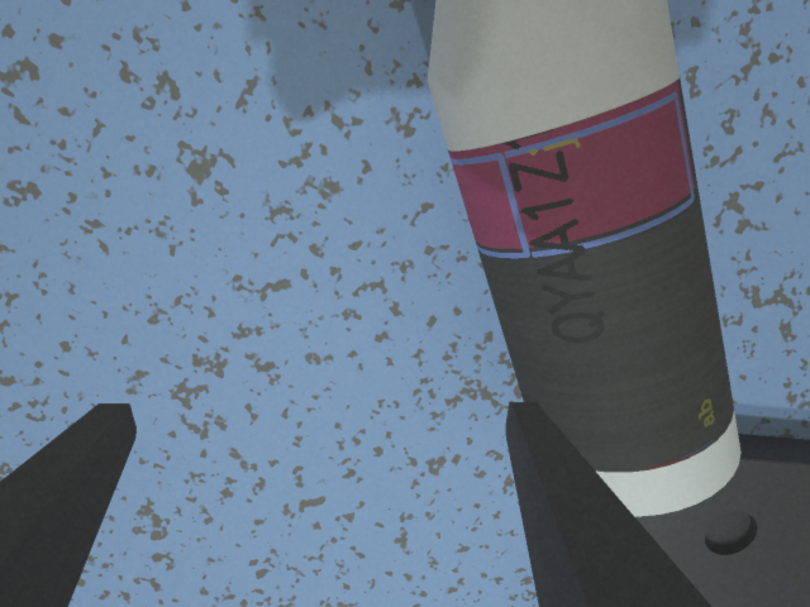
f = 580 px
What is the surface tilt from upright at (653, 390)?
89 degrees
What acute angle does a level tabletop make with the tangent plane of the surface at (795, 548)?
0 degrees
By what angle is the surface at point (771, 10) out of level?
0 degrees
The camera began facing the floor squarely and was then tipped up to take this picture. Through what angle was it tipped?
19 degrees
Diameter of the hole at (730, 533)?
2 centimeters
